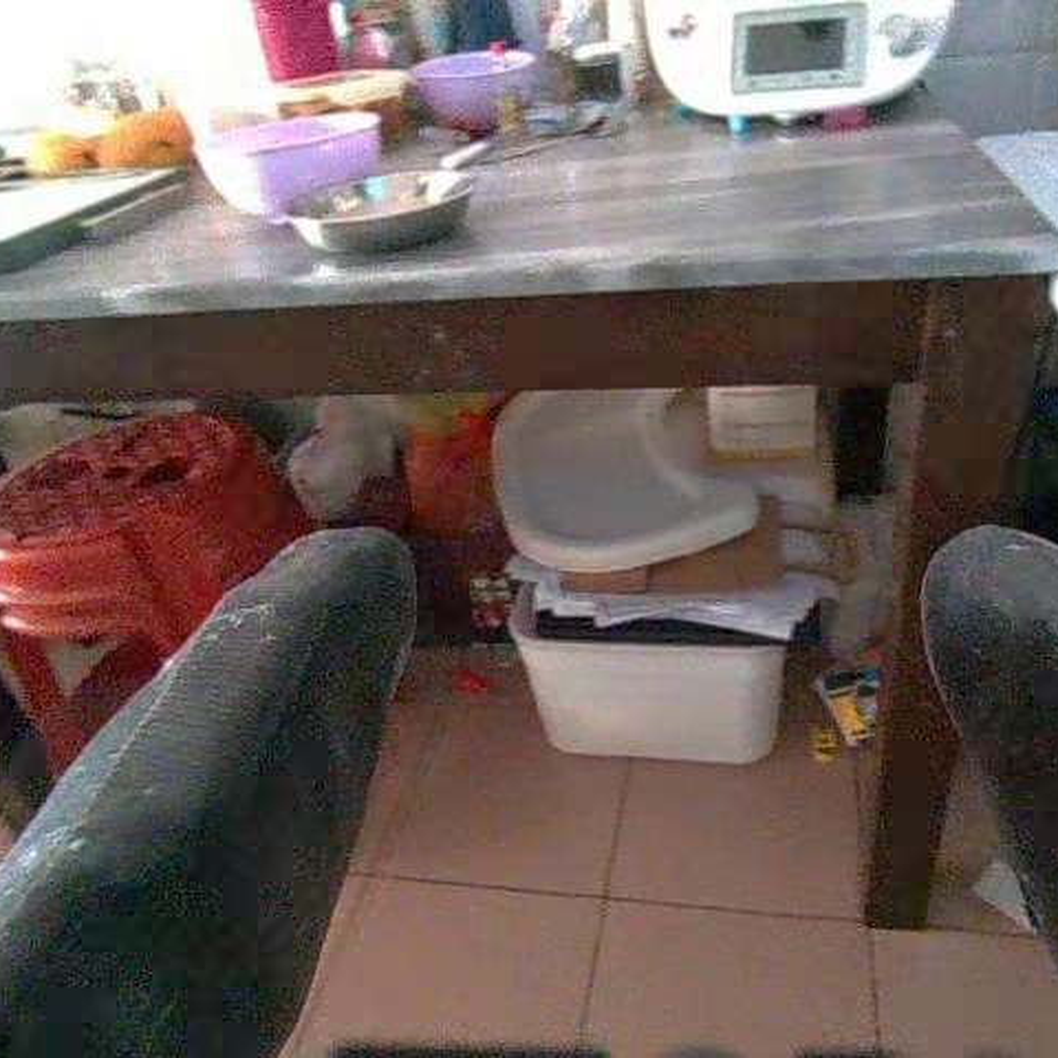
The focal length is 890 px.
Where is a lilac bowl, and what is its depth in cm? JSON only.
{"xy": [265, 166], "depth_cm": 63.5}
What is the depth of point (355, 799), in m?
0.081
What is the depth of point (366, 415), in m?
1.270
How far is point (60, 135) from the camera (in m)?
0.904
